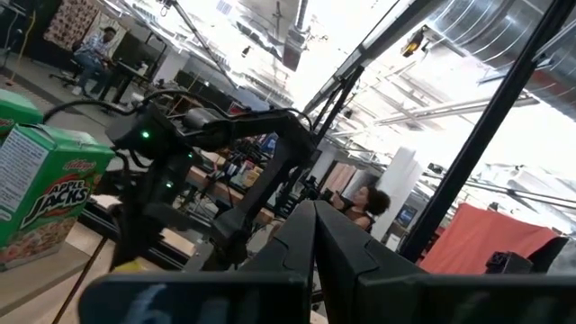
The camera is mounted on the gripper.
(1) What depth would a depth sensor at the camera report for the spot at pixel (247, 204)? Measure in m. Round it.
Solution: about 0.6 m
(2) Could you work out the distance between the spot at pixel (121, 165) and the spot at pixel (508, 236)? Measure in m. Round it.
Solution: about 3.4 m
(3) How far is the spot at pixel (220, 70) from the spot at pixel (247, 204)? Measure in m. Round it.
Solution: about 4.8 m
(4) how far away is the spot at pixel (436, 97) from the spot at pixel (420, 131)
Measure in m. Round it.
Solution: about 0.9 m
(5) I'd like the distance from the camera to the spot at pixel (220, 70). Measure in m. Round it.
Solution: about 5.0 m
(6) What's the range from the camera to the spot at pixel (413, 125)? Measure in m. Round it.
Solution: about 4.7 m
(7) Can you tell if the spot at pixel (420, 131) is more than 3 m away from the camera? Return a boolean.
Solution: true
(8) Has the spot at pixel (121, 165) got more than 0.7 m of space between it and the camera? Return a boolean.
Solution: false
